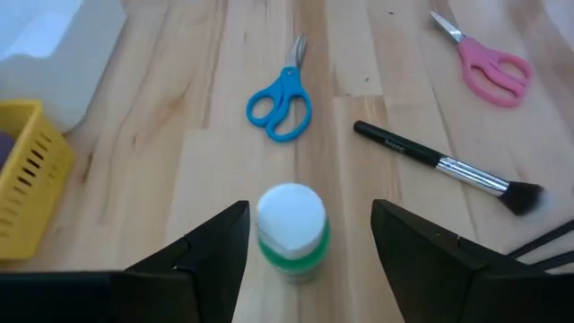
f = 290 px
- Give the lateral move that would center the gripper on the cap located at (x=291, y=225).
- left: 0.009 m
